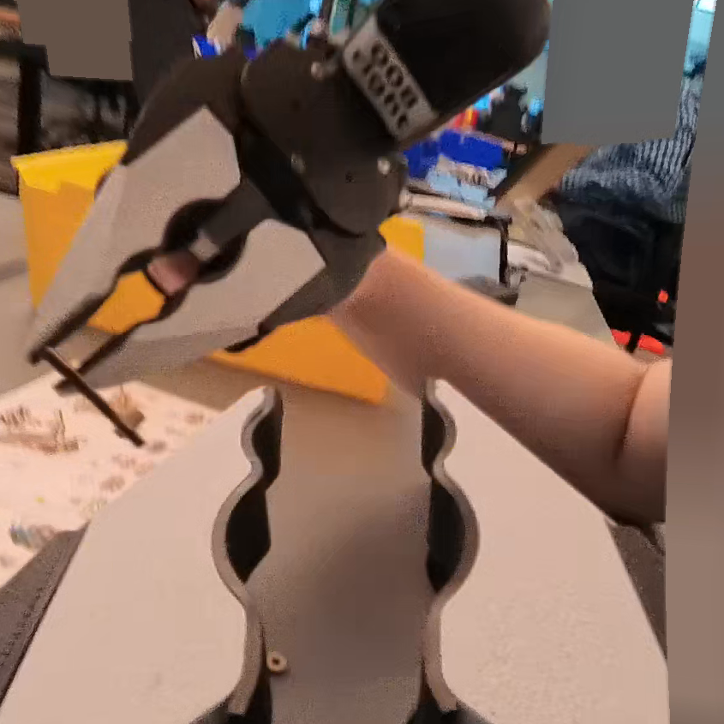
Where along the depth axis is the yellow bin seen at (317, 350), counting from the camera?
a. 50.0 centimetres b. 139.0 centimetres c. 83.4 centimetres
a.
For the spot at pixel (240, 55) and the spot at pixel (519, 622), whose distance to the camera is larger?
a. the spot at pixel (519, 622) b. the spot at pixel (240, 55)
b.
What's the distance to the spot at pixel (114, 353) from the camera position?
a. 30.6 centimetres b. 19.9 centimetres
b.
the depth at the spot at pixel (461, 161)?
a. 73.2 centimetres b. 258.2 centimetres c. 137.5 centimetres
b.
Can you tell how far the spot at pixel (248, 375) is from the camera?
a. 50.4 centimetres b. 22.5 centimetres c. 33.7 centimetres
a.
The spot at pixel (248, 375) to the spot at pixel (393, 625), how far?
a. 46.3 centimetres b. 85.0 centimetres c. 13.8 centimetres d. 25.2 centimetres
d.
Distance of the yellow bin seen at (317, 350) relative to the spot at pixel (406, 223)?
a. 21.1 centimetres b. 41.4 centimetres
a.
what depth is the spot at pixel (406, 223) at
a. 65.9 centimetres b. 42.2 centimetres c. 27.1 centimetres d. 102.7 centimetres
a.
